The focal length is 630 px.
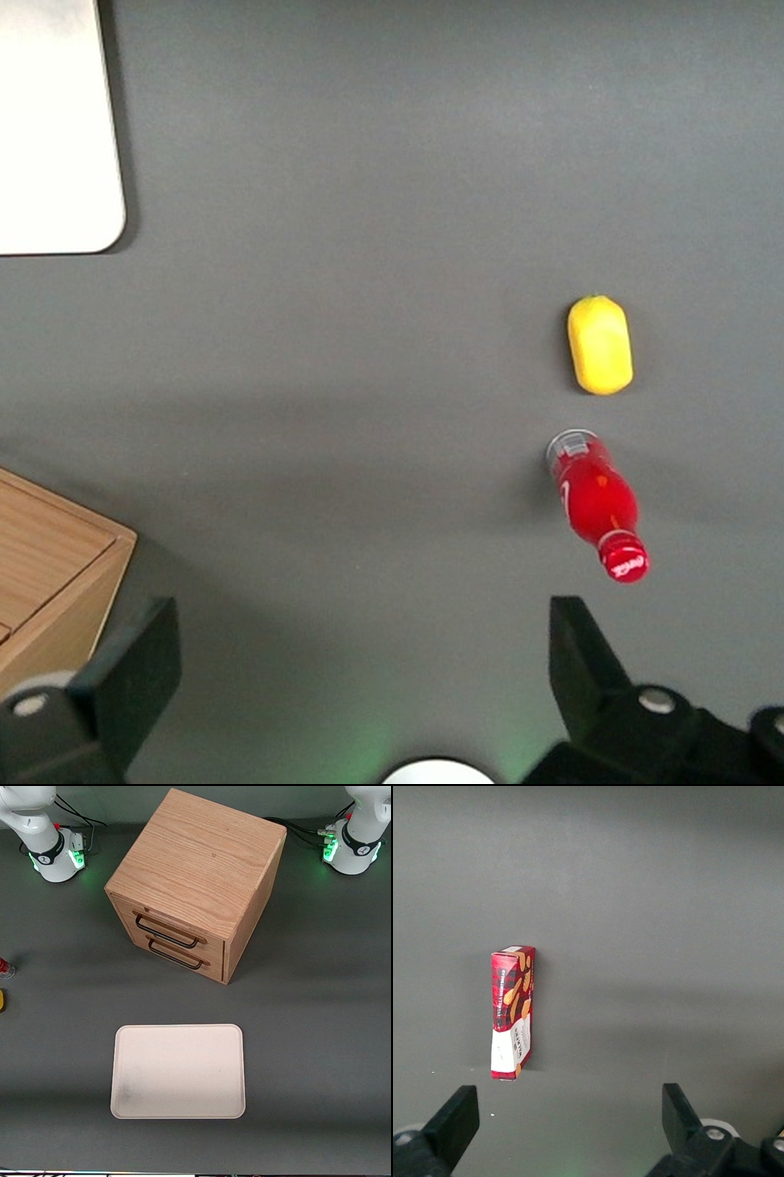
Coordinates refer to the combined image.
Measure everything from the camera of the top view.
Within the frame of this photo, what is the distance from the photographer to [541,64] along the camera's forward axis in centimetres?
48.2

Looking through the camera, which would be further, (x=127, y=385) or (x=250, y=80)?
(x=127, y=385)

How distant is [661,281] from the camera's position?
0.52m

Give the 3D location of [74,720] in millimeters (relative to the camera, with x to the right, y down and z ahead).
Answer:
(-48, 50, 94)

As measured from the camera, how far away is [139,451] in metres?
0.60

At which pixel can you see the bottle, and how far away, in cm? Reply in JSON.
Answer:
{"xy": [597, 507], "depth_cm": 44.0}

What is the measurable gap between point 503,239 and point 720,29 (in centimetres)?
22.0

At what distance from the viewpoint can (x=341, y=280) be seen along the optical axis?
21.24 inches

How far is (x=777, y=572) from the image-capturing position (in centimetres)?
57.9

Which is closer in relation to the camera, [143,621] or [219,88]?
[143,621]

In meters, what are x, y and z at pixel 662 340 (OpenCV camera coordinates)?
(0.229, -0.044, 0.531)

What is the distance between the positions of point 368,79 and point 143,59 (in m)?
0.18

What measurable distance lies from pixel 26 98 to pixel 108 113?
0.231ft

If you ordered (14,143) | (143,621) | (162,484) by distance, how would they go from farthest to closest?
1. (162,484)
2. (14,143)
3. (143,621)

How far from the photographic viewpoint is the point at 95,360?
57.8cm

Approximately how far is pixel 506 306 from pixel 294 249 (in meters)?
0.18

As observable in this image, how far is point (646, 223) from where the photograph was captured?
19.94 inches

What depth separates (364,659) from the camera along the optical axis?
2.105ft
